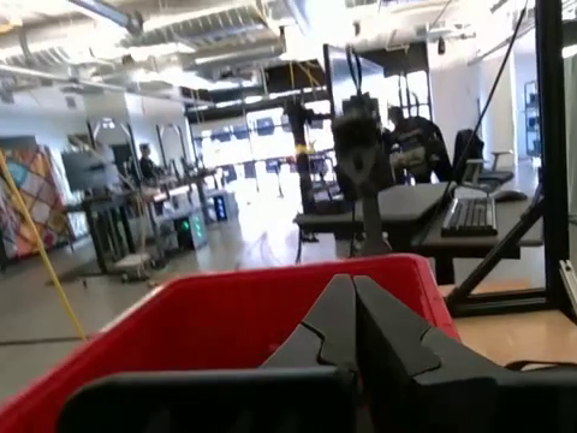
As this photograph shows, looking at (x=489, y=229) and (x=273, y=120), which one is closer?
(x=489, y=229)

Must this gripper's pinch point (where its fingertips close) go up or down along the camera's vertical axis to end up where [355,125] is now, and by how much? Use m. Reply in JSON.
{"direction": "up", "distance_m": 0.146}

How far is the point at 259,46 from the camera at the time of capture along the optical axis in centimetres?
503.4

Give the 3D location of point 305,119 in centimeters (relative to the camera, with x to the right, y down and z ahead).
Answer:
(6.5, -34.3, 138.8)

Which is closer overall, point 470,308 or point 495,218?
point 470,308

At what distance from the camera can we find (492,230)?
41.22 inches

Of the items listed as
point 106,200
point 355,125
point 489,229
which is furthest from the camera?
point 106,200

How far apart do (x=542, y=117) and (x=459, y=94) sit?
514.0 cm

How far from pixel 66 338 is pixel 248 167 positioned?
310.3 centimetres

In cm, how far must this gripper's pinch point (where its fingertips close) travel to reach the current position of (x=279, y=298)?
55.8

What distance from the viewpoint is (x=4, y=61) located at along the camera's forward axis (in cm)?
446.3

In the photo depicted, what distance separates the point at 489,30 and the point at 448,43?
0.545m

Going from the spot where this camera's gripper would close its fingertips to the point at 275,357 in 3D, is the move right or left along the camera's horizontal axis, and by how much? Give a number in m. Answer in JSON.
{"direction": "left", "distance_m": 0.020}

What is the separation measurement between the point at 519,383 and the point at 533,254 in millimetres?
1177

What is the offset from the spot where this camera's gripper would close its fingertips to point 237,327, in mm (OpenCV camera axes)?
(-104, 170, 564)

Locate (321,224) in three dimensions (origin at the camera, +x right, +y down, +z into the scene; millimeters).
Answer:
(115, 27, 1321)

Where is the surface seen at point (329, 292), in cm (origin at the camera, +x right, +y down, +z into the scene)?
(1.0, 1.8, 9.1)

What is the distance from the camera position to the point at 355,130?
0.539 meters

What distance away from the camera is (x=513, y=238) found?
74.4cm

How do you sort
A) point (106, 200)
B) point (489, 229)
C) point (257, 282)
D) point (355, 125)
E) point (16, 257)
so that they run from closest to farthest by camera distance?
1. point (355, 125)
2. point (257, 282)
3. point (489, 229)
4. point (106, 200)
5. point (16, 257)

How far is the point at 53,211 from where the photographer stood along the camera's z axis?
5445 mm

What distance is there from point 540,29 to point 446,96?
5094mm

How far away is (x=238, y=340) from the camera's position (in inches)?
26.59

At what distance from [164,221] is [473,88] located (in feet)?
14.603

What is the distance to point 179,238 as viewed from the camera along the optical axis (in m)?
5.025

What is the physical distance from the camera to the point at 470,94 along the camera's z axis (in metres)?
5.209

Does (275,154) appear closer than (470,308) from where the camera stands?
No
